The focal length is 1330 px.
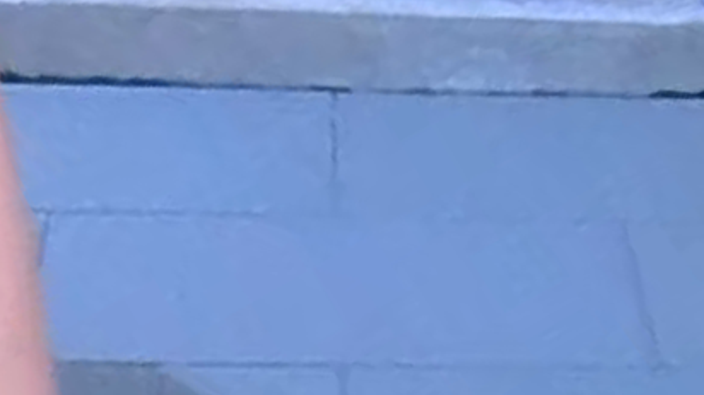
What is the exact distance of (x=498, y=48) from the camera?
5.282ft

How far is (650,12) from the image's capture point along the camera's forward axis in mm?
1597

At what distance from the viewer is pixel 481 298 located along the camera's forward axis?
4.896 feet

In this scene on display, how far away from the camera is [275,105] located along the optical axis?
1612 mm

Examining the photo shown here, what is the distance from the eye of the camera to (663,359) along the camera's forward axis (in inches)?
55.56

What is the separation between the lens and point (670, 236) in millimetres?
1553

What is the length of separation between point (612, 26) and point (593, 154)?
0.158 metres

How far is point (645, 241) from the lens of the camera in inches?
59.30

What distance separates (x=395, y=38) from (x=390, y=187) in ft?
0.607

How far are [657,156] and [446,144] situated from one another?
0.263 metres

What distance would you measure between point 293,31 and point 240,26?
6.6 centimetres

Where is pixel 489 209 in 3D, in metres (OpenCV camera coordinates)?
(0.161, 0.014, 1.555)

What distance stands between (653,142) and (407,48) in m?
0.327

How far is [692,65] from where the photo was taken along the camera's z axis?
1.616 metres

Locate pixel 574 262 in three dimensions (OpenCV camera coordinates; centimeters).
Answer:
(25.2, 7.3, 149.6)

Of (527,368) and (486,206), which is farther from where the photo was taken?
(486,206)

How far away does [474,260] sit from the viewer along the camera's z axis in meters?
1.519

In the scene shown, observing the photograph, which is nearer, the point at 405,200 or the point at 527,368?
the point at 527,368

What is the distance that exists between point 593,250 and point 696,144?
0.772 feet

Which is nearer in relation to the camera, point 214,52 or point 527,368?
point 527,368

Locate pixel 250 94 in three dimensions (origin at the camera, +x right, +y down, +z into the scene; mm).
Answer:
(-124, -125, 1619)
